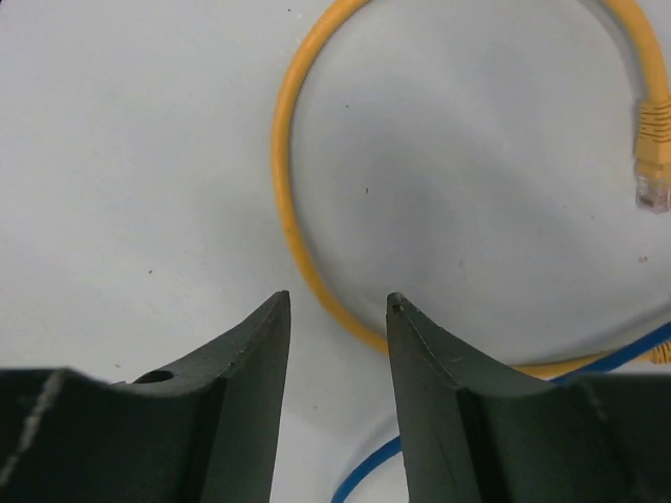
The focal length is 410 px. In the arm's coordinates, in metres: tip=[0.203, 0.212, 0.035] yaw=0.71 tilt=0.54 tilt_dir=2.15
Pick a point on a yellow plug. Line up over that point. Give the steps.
Yellow plug: pixel (653, 141)
Where the gripper would land: (334, 282)
Error right in the picture ≈ 0.117 m
Error up in the picture ≈ 0.054 m
Picture right, in the arm's axes = (cos(yaw), sin(yaw)) = (cos(0.71), sin(0.71)) = (0.758, 0.652)
Picture up, in the arm's axes = (-sin(yaw), cos(yaw)) = (-0.652, 0.758)
Move = error right × picture right + error up × picture up = 0.117 × (0.758, 0.652) + 0.054 × (-0.652, 0.758) = (0.053, 0.117) m
Goal = tip + move = (0.203, 0.212) + (0.053, 0.117) = (0.256, 0.329) m
Length of the move = √(0.053² + 0.117²) = 0.128 m
Lined up to begin with (within 0.02 m)? 0.128 ≥ 0.02, so no
